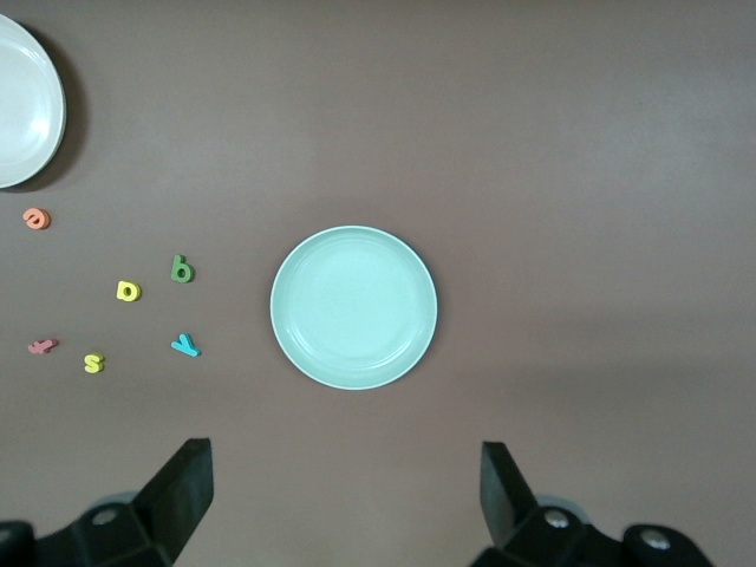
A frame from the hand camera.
Distance, please: fingertips to the pale mint-green plate seen at [352, 298]. I need it in centimeters. Leave out the unit.
Answer: 40
